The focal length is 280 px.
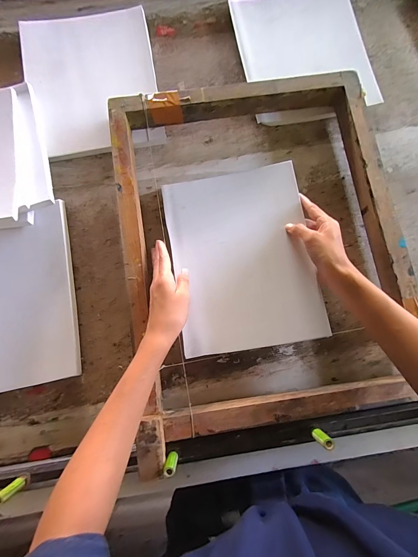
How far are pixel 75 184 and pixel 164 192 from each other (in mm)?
152

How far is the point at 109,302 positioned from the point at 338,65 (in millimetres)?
570

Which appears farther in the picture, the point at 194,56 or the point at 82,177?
the point at 194,56

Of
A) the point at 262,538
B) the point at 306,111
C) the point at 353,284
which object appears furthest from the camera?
the point at 306,111

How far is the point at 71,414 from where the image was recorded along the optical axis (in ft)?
1.305

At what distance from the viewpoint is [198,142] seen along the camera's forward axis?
48.8 centimetres

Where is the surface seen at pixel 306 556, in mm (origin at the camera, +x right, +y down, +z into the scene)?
(67, 191, 193)

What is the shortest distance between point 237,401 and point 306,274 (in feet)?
0.658

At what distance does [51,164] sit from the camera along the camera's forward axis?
1.524 feet

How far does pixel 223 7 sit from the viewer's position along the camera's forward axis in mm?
550

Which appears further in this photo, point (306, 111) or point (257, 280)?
point (306, 111)

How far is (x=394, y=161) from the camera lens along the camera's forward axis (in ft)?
1.610

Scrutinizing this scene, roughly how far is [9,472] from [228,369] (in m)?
0.307

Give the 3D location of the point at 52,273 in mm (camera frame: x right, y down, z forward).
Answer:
(-235, -7, 420)

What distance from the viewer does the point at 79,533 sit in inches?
9.44

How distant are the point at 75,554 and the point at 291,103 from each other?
0.615 metres

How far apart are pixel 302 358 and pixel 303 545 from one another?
0.240 m

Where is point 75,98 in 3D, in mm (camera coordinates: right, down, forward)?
(-234, -316, 497)

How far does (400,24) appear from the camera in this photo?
1.790 ft

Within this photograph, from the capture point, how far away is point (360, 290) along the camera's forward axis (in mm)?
343

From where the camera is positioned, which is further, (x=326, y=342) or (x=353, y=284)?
(x=326, y=342)

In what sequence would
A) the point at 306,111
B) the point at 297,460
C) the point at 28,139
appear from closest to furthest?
the point at 297,460 < the point at 28,139 < the point at 306,111

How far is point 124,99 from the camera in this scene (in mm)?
448
